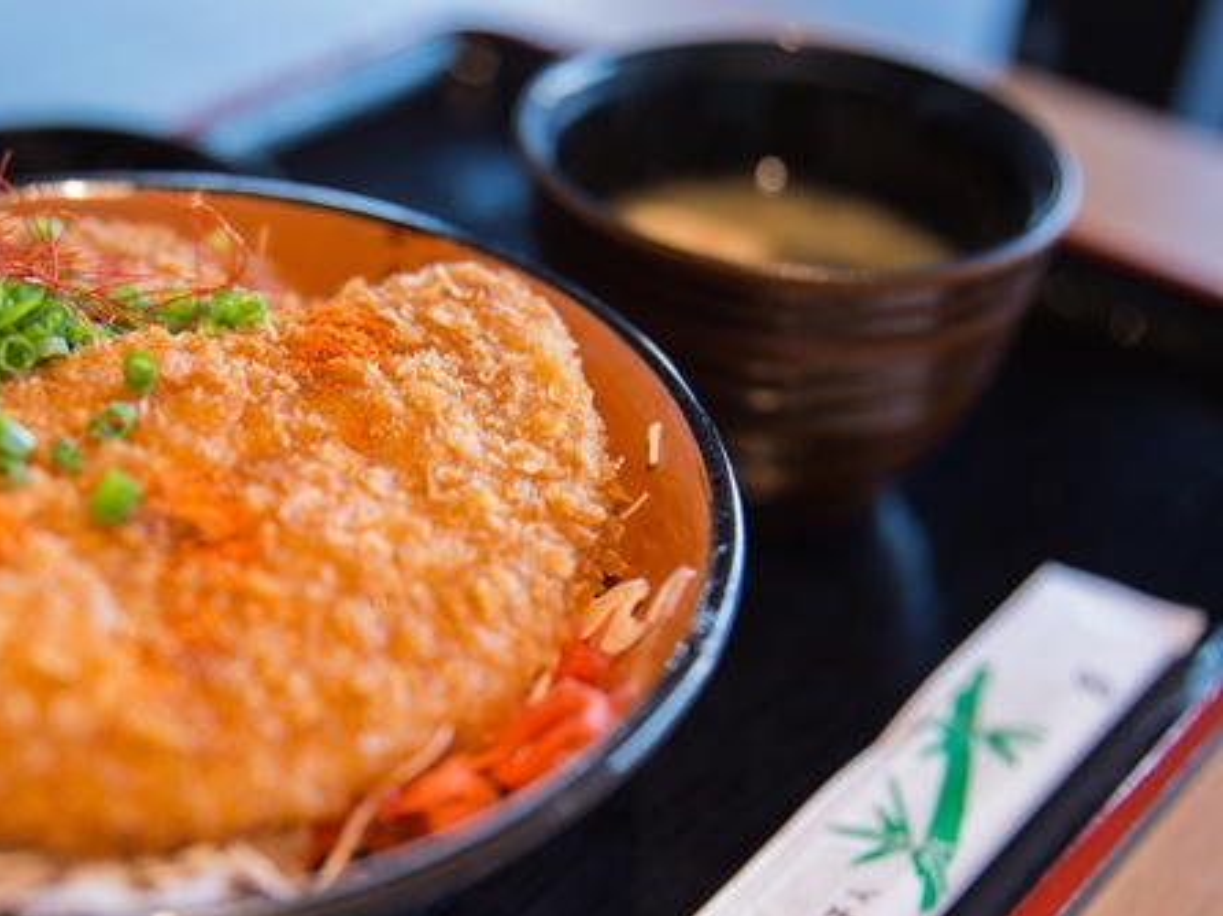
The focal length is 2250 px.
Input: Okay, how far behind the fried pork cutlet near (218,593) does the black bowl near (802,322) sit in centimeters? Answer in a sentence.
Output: Measured from the camera, the black bowl near (802,322) sits behind the fried pork cutlet near (218,593) by 9.5 cm.
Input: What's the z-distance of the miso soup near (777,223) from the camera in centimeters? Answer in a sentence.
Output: From where the picture was taken, the miso soup near (777,223) is about 51.2 cm away.
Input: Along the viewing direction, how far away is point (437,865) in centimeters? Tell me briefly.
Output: Point (437,865) is at a depth of 30.0 cm.
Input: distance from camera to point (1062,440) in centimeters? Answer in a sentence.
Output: From the viewpoint of this photo, point (1062,440) is 49.1 cm away.
